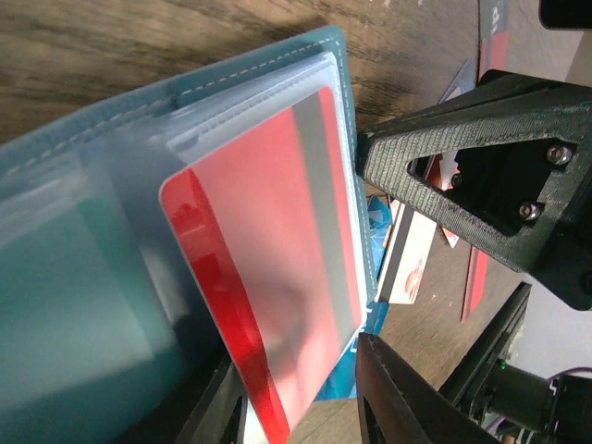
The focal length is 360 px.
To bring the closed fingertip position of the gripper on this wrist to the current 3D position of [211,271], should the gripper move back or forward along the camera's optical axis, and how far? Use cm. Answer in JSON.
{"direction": "back", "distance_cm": 2.8}

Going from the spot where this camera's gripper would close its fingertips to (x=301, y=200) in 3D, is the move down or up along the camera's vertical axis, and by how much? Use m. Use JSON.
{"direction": "up", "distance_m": 0.041}

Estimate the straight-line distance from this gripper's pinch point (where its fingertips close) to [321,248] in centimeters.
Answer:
3.0

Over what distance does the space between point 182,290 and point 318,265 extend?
45 mm

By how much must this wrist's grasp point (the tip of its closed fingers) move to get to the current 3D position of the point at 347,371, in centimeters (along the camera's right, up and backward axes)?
(2.0, -2.9, -6.2)

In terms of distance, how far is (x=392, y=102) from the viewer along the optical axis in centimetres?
14.4

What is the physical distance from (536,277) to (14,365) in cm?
15.8

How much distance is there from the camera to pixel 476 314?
36.0 cm

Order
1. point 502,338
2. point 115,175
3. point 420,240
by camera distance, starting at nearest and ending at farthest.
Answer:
1. point 115,175
2. point 420,240
3. point 502,338

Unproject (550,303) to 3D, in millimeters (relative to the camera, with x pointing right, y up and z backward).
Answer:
(472, -148, -673)

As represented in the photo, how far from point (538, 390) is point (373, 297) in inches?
15.38

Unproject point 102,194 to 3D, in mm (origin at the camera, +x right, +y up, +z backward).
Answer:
(-30, 5, -55)

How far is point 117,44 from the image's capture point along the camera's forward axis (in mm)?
65

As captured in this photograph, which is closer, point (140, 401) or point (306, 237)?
point (140, 401)

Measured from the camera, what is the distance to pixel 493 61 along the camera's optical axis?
0.756ft

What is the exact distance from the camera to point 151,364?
0.065 m

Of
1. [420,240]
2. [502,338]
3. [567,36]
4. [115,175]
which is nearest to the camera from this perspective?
[115,175]

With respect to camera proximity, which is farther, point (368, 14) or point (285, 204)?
point (368, 14)

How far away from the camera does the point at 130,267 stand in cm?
6.1

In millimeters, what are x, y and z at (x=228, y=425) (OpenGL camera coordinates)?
(-16, -45, -80)

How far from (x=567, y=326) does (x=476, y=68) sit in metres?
0.656

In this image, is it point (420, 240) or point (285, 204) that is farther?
point (420, 240)

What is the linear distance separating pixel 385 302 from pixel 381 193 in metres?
0.056

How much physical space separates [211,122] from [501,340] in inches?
21.47

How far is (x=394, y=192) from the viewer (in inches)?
4.96

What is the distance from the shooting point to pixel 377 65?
131 millimetres

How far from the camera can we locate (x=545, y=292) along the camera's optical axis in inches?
26.61
